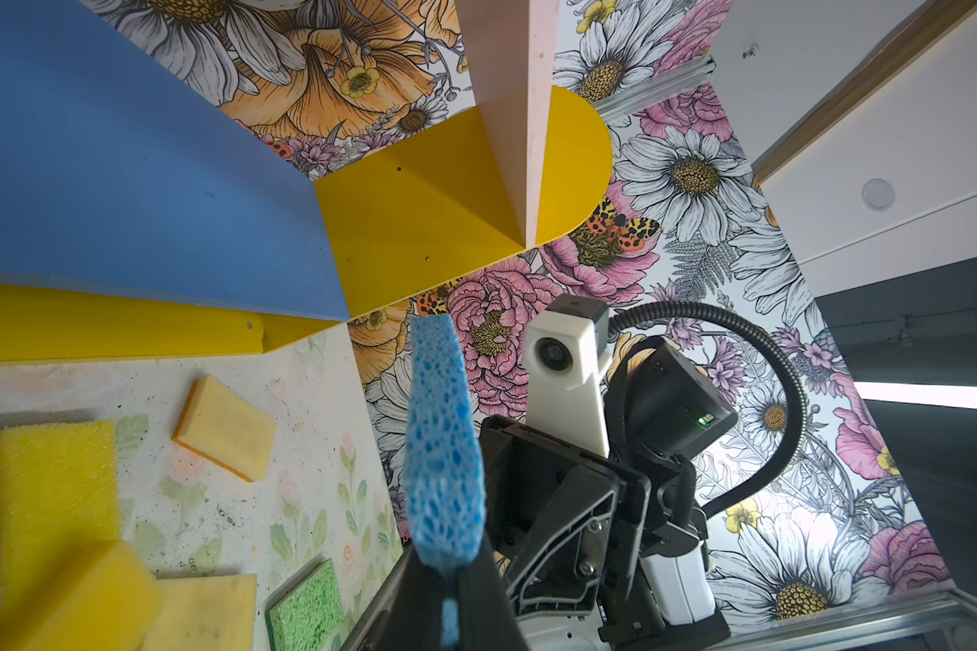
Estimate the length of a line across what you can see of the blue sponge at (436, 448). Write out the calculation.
True size ≈ 1.4 cm
Opposite edges: (406, 451), (479, 444)
Apparent size = √((479 − 406)² + (451 − 444)²) = 73 px
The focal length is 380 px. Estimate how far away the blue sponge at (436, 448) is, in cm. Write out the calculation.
Distance = focal length × true size / apparent size = 380 × 1.4 / 73 = 7.3 cm
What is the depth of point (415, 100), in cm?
68.8
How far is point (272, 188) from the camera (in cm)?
43.5
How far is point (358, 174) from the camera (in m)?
0.544
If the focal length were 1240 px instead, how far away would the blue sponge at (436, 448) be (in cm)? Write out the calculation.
Distance = focal length × true size / apparent size = 1240 × 1.4 / 73 = 23.8 cm
